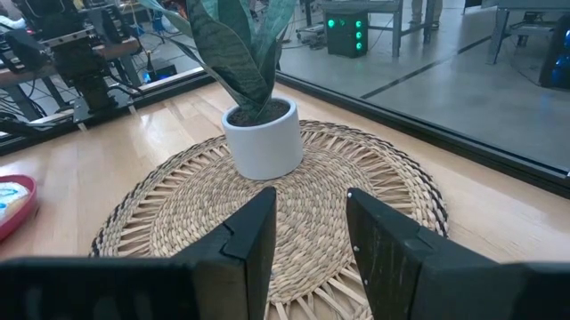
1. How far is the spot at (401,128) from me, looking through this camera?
41.5 centimetres
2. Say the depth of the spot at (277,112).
36.1 centimetres
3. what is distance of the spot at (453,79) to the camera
222.1 centimetres
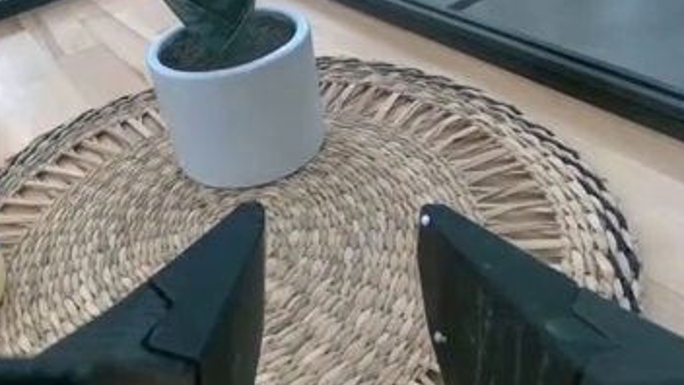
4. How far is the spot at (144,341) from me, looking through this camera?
6.3 centimetres
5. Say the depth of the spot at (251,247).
9.1 centimetres
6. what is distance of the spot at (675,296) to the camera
28.3 centimetres
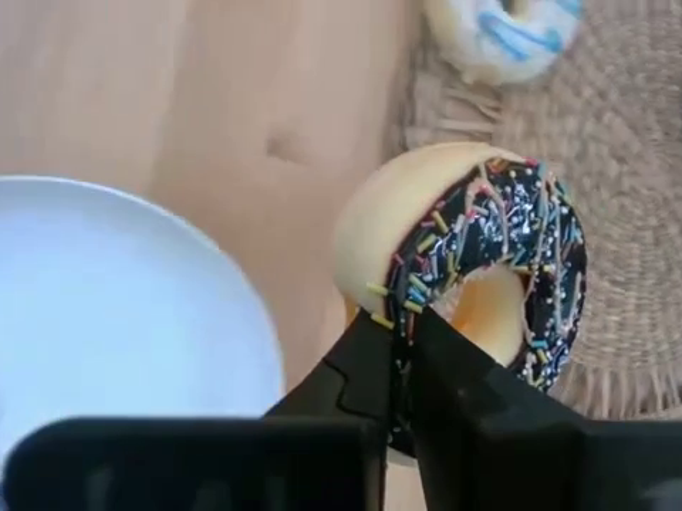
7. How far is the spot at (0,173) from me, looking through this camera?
19.6 centimetres
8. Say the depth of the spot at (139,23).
20.4 centimetres
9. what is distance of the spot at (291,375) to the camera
24.2 centimetres
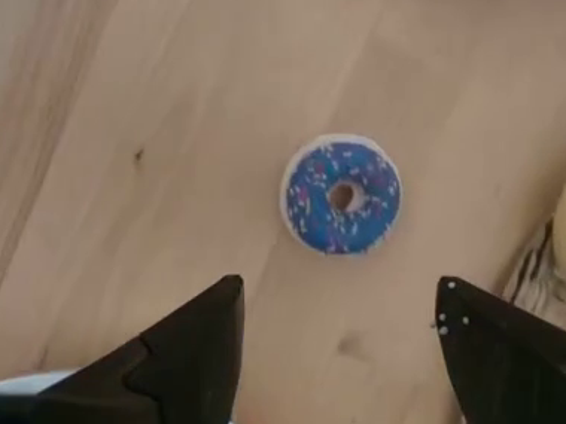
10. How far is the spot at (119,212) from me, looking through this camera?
19.5 centimetres
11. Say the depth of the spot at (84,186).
19.2 centimetres
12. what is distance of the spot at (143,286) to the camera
20.0 centimetres
